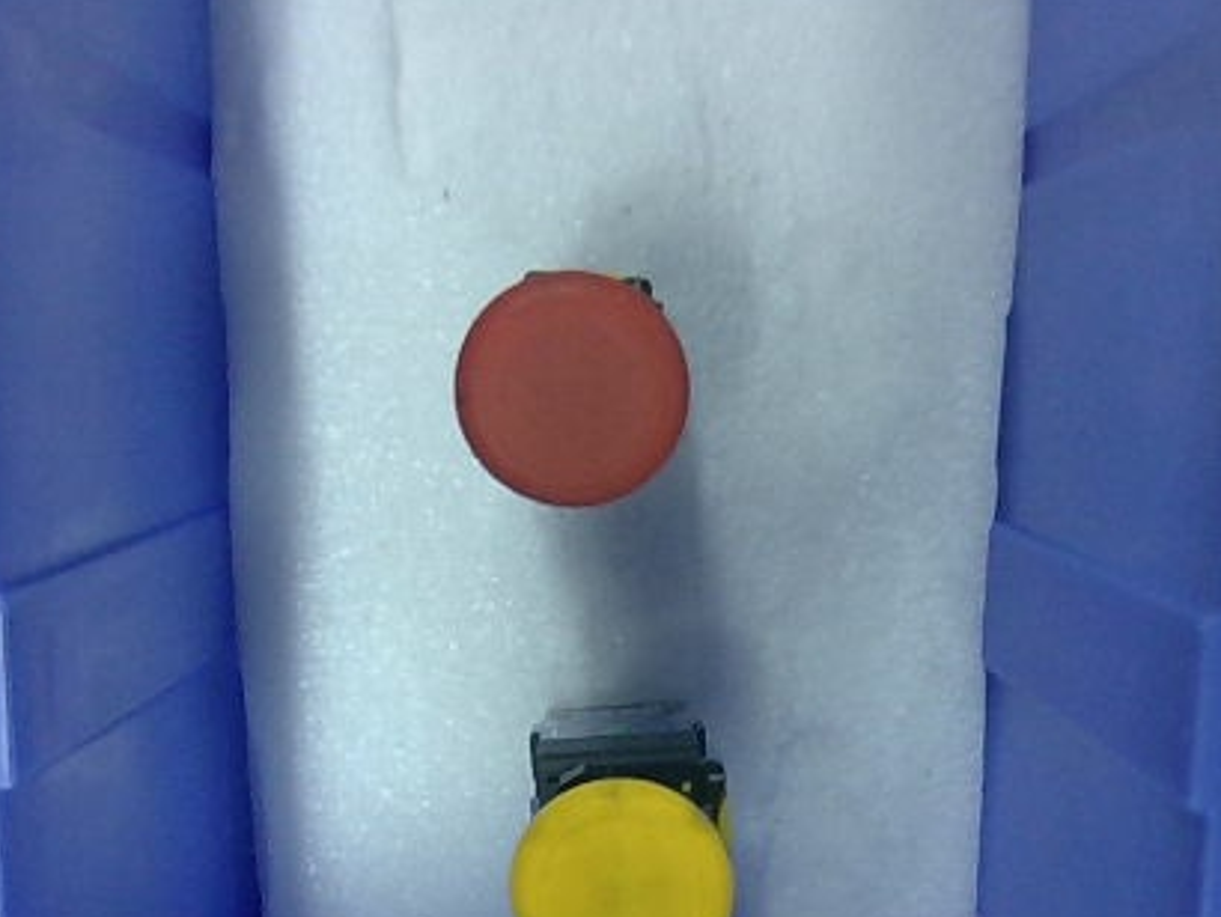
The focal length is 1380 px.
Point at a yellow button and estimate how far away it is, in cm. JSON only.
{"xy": [620, 876], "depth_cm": 23.3}
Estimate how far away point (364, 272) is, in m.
0.288
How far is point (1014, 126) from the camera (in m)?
0.281
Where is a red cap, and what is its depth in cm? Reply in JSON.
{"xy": [573, 376], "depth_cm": 21.8}
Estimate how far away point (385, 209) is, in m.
0.286
